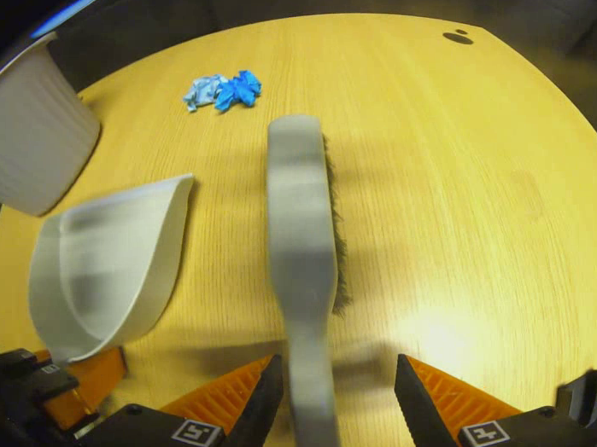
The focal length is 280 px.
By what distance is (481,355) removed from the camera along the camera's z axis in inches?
5.40

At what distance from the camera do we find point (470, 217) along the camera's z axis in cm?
17.8

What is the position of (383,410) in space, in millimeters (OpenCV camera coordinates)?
(53, 142, 136)

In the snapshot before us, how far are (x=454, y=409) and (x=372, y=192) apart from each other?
0.169 metres

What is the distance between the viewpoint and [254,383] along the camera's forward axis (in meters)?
0.107

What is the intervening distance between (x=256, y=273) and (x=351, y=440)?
15.6 cm

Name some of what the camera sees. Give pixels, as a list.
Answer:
- broom (299,228)

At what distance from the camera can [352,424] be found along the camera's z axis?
0.135 m

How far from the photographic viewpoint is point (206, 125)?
25.6cm

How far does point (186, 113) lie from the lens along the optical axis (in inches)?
10.70

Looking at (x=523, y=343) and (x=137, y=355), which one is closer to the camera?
(x=523, y=343)

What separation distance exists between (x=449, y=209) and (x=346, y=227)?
0.081 meters

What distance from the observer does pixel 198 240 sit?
8.12 inches

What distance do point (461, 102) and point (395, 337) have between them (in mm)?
267

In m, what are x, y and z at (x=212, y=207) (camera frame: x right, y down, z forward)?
(-0.071, -0.016, 0.215)

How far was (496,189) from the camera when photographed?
18.3 centimetres

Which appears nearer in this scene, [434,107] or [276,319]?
[276,319]
